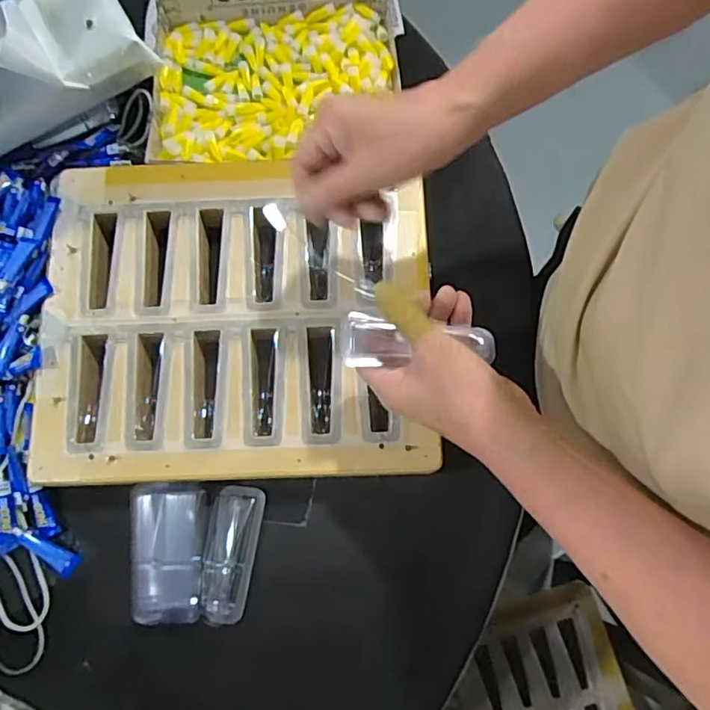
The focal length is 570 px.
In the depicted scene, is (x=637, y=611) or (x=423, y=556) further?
(x=423, y=556)

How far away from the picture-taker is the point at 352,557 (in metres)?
0.49

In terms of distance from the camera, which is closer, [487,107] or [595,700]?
[487,107]

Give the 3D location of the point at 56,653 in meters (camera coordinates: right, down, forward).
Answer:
(-0.238, 0.238, 0.456)

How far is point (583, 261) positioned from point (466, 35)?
50.96 inches

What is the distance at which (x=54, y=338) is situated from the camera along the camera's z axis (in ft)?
1.63

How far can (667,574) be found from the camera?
11.85 inches

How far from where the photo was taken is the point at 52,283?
506mm

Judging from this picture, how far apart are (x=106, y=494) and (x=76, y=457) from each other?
0.156ft

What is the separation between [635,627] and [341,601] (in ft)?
0.80

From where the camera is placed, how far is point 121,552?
477mm

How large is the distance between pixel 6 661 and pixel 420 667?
32.8 cm

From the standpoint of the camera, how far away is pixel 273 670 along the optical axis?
0.47 meters

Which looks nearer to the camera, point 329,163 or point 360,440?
point 329,163

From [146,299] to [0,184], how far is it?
0.18 meters

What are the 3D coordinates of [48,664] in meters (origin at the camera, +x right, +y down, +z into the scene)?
(-0.244, 0.245, 0.454)

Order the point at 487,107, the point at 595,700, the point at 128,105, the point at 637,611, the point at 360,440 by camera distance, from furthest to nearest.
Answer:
1. the point at 595,700
2. the point at 128,105
3. the point at 360,440
4. the point at 487,107
5. the point at 637,611

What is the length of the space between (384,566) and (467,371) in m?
0.22

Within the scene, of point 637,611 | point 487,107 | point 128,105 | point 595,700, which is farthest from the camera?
point 595,700

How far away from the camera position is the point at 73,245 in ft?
1.70

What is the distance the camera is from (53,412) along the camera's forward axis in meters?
0.48

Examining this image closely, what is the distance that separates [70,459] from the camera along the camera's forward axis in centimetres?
46.6

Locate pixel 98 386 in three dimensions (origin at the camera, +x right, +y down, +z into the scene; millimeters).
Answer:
(-219, 27, 488)
